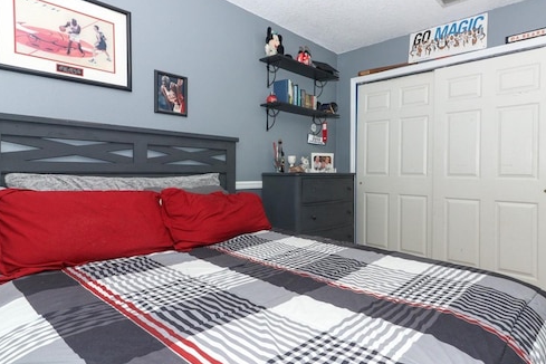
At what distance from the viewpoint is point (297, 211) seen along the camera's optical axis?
8.35 ft

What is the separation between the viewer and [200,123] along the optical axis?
2.49 m

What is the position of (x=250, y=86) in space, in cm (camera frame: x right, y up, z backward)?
(-19, 84, -280)

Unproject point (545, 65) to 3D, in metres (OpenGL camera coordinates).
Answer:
(2.17, 0.93, -2.34)

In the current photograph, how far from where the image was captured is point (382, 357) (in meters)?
0.64

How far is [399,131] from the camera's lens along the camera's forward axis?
10.7 feet

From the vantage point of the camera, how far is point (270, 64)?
2914mm

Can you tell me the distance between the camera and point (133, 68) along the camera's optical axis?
6.98 feet

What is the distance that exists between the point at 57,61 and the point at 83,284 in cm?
133

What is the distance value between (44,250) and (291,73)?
2559 mm

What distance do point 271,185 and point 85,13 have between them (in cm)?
171

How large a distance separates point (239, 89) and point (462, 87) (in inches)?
79.5

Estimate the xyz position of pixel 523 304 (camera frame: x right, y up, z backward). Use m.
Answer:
(0.75, -0.37, -0.91)

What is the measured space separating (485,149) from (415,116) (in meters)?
0.72

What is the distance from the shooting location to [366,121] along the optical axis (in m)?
3.51

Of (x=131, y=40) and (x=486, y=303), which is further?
(x=131, y=40)

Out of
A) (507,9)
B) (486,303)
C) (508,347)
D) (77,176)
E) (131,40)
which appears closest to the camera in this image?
(508,347)

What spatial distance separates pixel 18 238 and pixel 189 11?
187 centimetres

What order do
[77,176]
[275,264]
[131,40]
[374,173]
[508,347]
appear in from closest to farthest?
[508,347] → [275,264] → [77,176] → [131,40] → [374,173]

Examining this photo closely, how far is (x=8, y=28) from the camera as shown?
5.52ft

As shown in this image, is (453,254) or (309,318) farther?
(453,254)

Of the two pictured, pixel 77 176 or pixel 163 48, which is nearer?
pixel 77 176

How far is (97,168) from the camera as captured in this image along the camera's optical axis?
1914 mm
